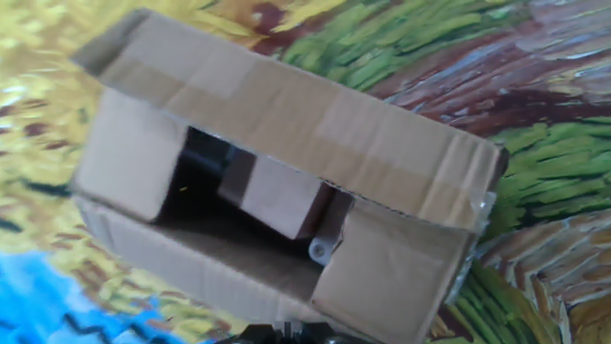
The real-world width of the box seen at (411, 170) is close to 13.1 centimetres.
The estimated length of the box seen at (411, 170) is 20.8 centimetres.
